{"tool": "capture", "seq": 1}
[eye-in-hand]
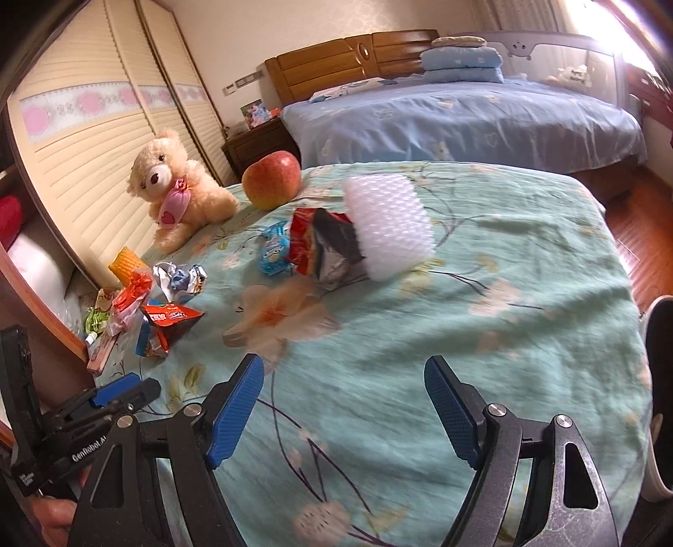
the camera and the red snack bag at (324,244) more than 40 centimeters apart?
nope

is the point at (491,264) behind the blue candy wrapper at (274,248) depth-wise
nope

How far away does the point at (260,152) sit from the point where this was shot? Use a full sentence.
In camera coordinates, the point at (260,152) has a depth of 185.2 centimeters.

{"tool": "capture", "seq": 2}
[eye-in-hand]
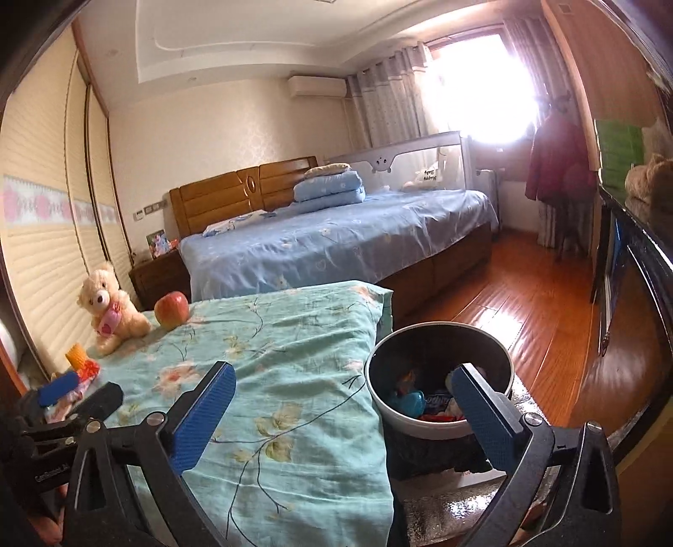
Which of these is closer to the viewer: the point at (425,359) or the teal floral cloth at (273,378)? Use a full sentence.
In this photo, of the point at (425,359) and the teal floral cloth at (273,378), the one closer to the camera is the teal floral cloth at (273,378).

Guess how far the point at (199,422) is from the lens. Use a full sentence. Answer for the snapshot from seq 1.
The point at (199,422) has a depth from the camera of 6.6 centimeters.

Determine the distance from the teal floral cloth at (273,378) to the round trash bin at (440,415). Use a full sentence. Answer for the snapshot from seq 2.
As the crow flies, the teal floral cloth at (273,378) to the round trash bin at (440,415) is 23.6 centimeters.

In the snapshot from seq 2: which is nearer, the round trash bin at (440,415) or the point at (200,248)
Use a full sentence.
In the depth comparison of the round trash bin at (440,415) and the point at (200,248), the closer one is the round trash bin at (440,415).

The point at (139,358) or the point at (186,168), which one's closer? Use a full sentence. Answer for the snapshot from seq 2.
Comparing how far the point at (186,168) and the point at (139,358) are from the camera, the nearer is the point at (139,358).

